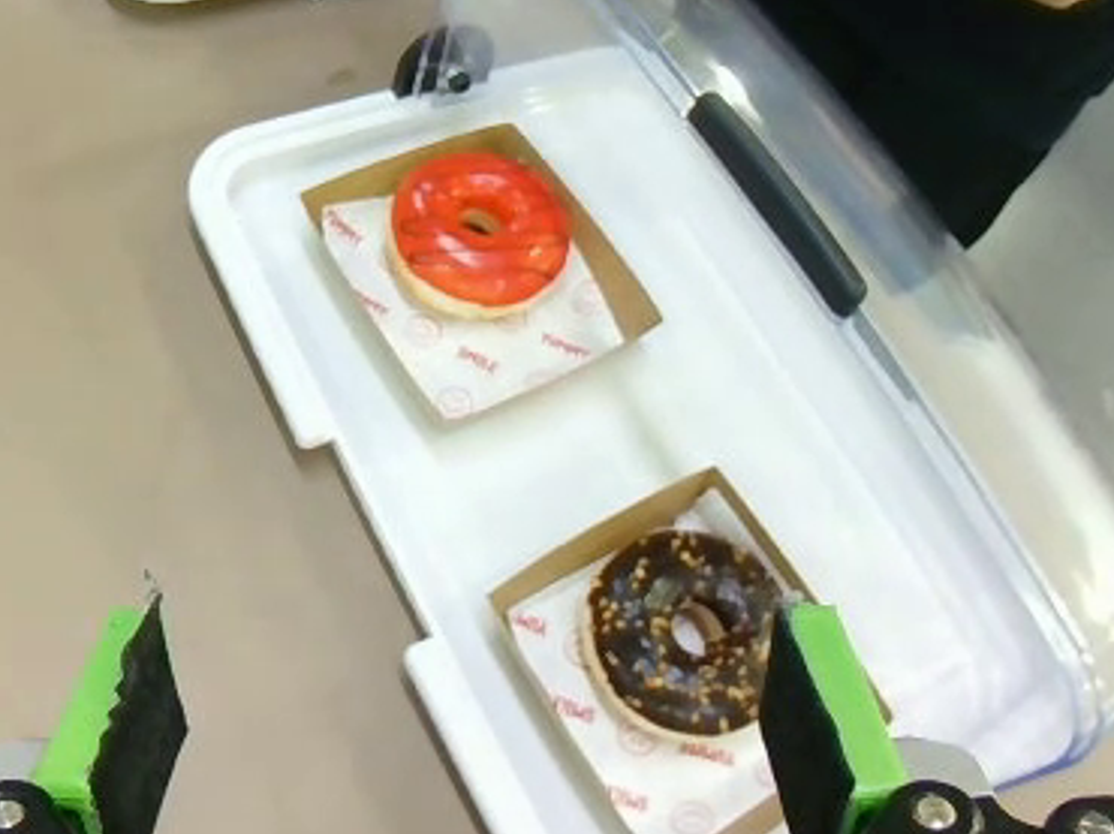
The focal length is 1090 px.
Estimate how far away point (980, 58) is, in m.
0.69
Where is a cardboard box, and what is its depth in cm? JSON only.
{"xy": [630, 305], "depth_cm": 53.4}
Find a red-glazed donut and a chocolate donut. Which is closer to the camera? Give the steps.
Red-glazed donut: pixel (483, 236), depth: about 52.8 cm
Chocolate donut: pixel (681, 603), depth: about 44.1 cm
Comparison: 44.1 < 52.8
Closer: chocolate donut
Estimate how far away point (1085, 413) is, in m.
1.78
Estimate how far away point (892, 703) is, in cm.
46.2
